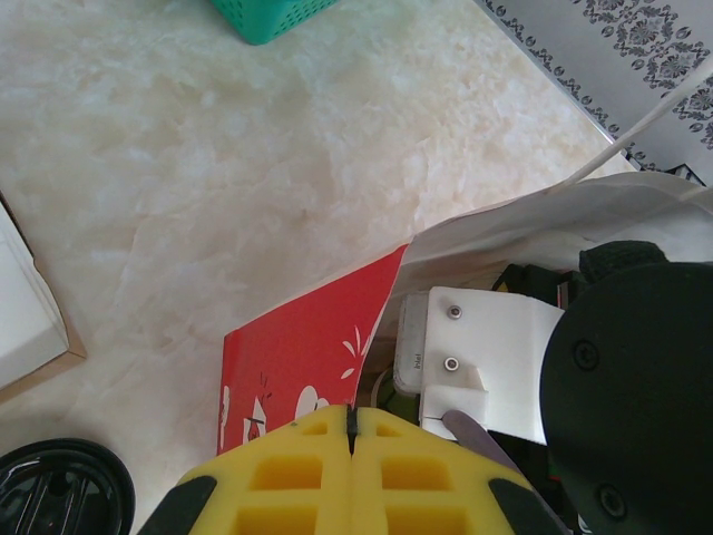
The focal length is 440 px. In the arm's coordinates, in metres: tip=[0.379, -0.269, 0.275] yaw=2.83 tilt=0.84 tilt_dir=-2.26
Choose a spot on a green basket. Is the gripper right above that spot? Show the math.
Green basket: pixel (261, 21)
Spot straight below the gripper: (217, 415)
Error right in the picture ≈ -0.001 m
Error up in the picture ≈ 0.316 m
Picture right, in the arm's axes = (cos(yaw), sin(yaw)) = (cos(2.83), sin(2.83)) = (-0.952, 0.307)
Picture up, in the arm's axes = (-sin(yaw), cos(yaw)) = (-0.307, -0.952)
Move = error right × picture right + error up × picture up = -0.001 × (-0.952, 0.307) + 0.316 × (-0.307, -0.952) = (-0.096, -0.301) m
Target = tip + move = (0.379, -0.269) + (-0.096, -0.301) = (0.283, -0.570) m
Length of the move = √((-0.096)² + (-0.301)²) = 0.316 m
Lined up (within 0.02 m)? 0.316 ≥ 0.02, so no
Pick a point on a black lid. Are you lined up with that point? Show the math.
Black lid: pixel (65, 485)
Spot straight below the gripper: (217, 415)
Error right in the picture ≈ -0.088 m
Error up in the picture ≈ -0.041 m
Picture right, in the arm's axes = (cos(yaw), sin(yaw)) = (cos(2.83), sin(2.83)) = (-0.952, 0.307)
Picture up, in the arm's axes = (-sin(yaw), cos(yaw)) = (-0.307, -0.952)
Move = error right × picture right + error up × picture up = -0.088 × (-0.952, 0.307) + (-0.041) × (-0.307, -0.952) = (0.096, 0.012) m
Target = tip + move = (0.379, -0.269) + (0.096, 0.012) = (0.475, -0.257) m
Length of the move = √(0.096² + 0.012²) = 0.097 m
Lined up (within 0.02 m)? 0.097 ≥ 0.02, so no
